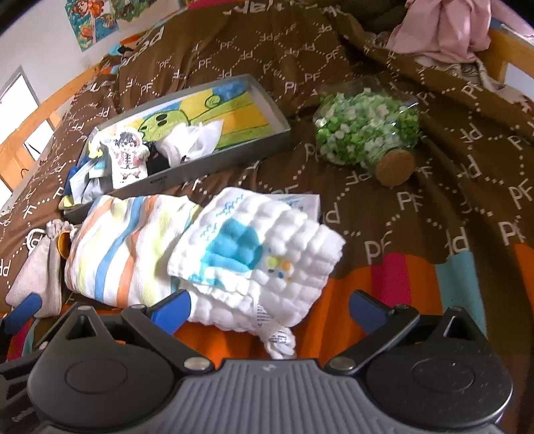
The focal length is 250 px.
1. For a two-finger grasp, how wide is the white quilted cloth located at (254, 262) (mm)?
114
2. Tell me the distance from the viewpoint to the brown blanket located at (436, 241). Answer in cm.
18.7
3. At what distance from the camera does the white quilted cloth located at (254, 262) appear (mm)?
184
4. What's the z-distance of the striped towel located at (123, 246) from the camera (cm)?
19.0
